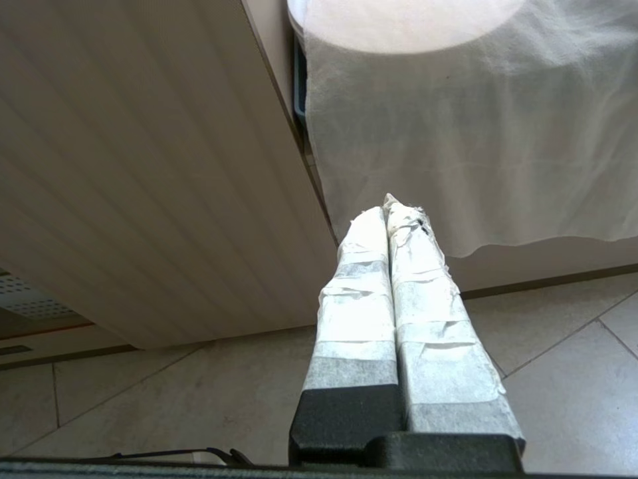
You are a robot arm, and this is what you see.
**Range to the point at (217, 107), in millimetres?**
Approx. 358 mm

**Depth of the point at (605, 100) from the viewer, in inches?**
Approx. 14.6 in

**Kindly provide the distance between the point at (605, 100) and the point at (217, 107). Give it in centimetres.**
Approx. 35.1 cm

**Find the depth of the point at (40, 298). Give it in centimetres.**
Approx. 75.2 cm

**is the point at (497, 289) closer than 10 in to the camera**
No

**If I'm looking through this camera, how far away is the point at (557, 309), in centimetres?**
Approx. 66.8 cm

